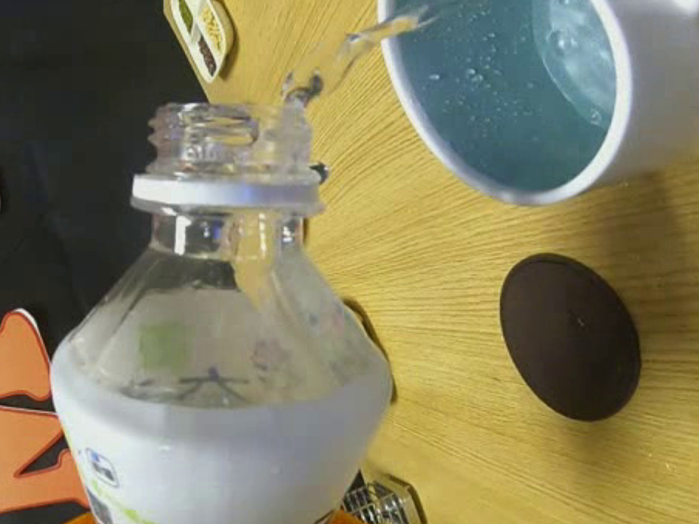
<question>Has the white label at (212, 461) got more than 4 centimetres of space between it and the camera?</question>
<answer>Yes</answer>
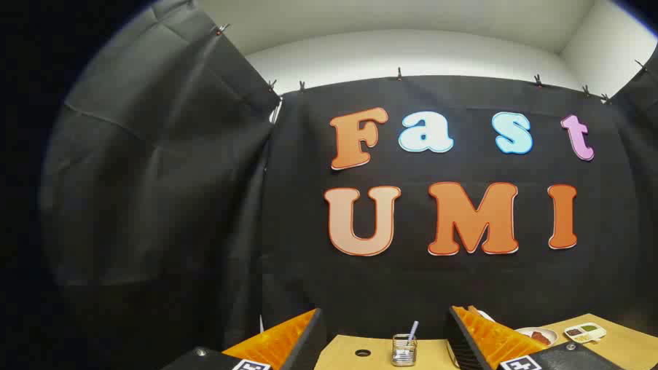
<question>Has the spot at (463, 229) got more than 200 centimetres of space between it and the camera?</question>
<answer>No</answer>
